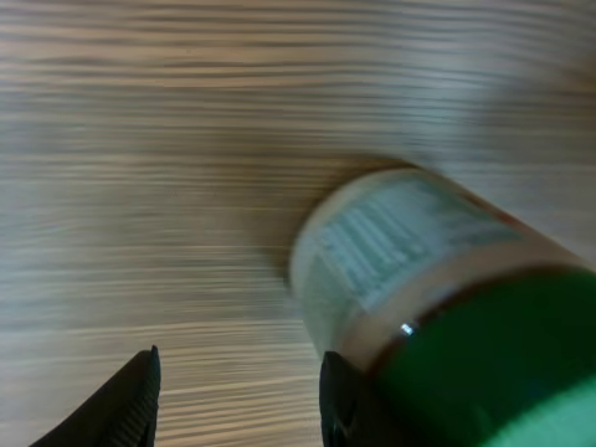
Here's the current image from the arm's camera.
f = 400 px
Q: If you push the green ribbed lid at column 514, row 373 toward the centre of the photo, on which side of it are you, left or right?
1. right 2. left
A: 1
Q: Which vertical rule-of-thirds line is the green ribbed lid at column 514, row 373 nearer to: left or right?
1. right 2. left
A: 1
